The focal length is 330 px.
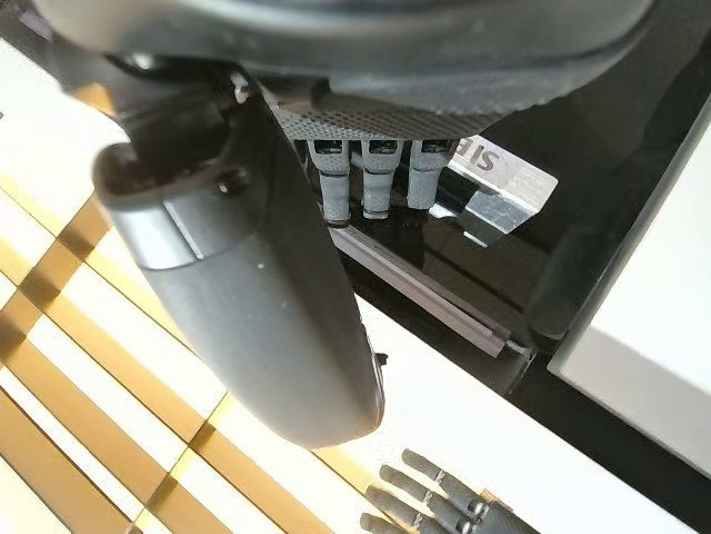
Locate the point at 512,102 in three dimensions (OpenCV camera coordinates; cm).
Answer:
(3.0, -3.3, 6.3)

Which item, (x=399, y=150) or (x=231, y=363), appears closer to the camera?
(x=231, y=363)

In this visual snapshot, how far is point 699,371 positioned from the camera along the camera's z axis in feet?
0.567

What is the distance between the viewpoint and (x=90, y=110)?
0.235 meters

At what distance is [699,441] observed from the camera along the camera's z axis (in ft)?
0.531

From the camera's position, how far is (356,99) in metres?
0.062

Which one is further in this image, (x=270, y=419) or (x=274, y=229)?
(x=270, y=419)

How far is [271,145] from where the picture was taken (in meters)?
0.062

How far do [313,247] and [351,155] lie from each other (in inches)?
4.04

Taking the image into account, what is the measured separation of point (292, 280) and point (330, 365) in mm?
26

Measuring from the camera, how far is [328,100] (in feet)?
0.208

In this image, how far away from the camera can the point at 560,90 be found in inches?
2.38

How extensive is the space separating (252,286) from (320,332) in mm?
19

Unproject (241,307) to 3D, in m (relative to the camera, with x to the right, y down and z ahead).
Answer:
(-0.022, 0.006, 0.065)

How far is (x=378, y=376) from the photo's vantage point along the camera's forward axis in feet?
0.353

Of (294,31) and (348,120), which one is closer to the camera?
(294,31)

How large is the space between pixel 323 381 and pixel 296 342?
1.5cm

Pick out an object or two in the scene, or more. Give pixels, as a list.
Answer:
- metal handle bar (429, 295)
